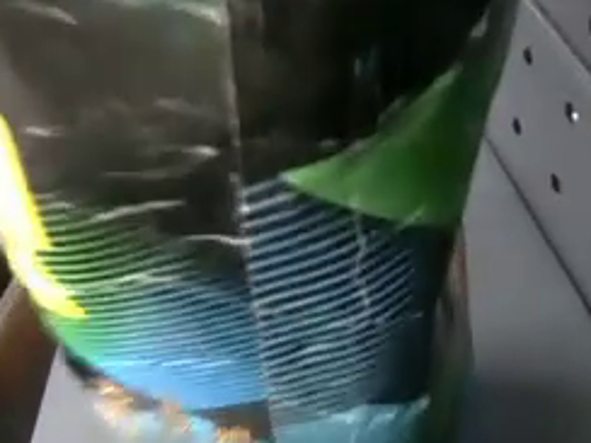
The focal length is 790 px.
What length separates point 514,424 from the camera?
0.19 meters

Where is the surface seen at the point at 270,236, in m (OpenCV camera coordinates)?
(-0.002, 0.001, 0.062)

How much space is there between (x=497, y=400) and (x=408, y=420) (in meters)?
0.12

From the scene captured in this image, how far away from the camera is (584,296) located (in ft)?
0.69

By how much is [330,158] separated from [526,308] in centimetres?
17.2

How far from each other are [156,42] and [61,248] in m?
0.02

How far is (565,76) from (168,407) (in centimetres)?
15.5

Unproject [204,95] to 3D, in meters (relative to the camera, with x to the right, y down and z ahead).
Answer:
(-0.006, -0.008, 0.052)

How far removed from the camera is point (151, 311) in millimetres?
69

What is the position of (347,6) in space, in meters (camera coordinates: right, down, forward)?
(0.003, -0.013, 0.049)

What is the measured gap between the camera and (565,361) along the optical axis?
7.95 inches

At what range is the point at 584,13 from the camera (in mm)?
186

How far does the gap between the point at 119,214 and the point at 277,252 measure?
0.50 inches

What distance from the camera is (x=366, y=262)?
0.07 meters

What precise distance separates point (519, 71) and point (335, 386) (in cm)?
17.2

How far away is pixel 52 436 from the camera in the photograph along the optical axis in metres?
0.21

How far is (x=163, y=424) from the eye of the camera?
0.278 ft

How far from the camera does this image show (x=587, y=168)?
19.8 cm
